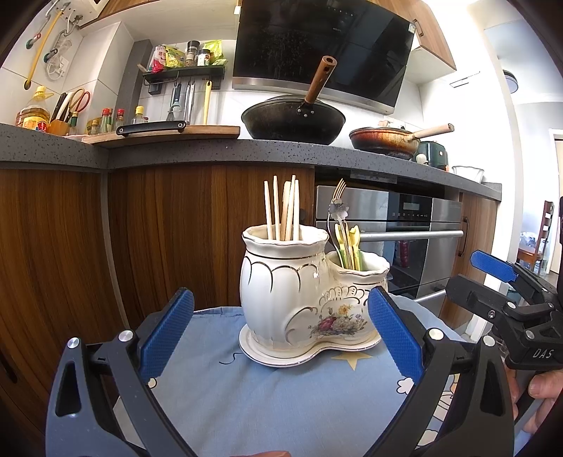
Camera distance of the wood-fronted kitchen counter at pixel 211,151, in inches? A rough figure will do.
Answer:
About 15 in
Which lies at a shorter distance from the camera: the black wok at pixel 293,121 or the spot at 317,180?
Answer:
The spot at 317,180
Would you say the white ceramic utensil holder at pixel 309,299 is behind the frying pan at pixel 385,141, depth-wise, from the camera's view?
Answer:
No
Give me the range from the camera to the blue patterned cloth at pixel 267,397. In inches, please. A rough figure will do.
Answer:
About 7 in
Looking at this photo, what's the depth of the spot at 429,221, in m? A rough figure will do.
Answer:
About 0.55 m
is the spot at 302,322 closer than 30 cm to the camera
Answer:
Yes
